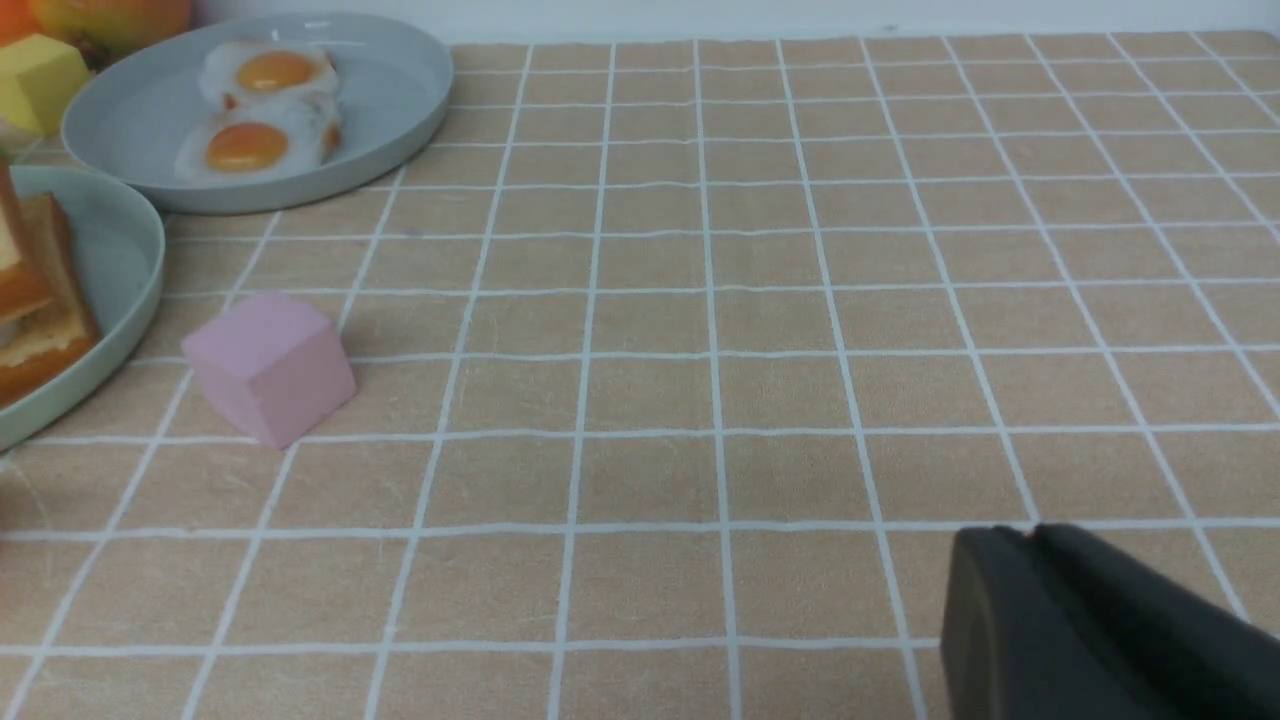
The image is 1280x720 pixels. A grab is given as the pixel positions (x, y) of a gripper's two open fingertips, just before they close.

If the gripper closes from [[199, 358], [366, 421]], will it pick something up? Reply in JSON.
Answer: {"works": true}

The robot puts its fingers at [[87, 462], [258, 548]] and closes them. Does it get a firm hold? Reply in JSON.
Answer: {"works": false, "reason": "misses"}

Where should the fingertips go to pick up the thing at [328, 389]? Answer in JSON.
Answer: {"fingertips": [[259, 449], [348, 348]]}

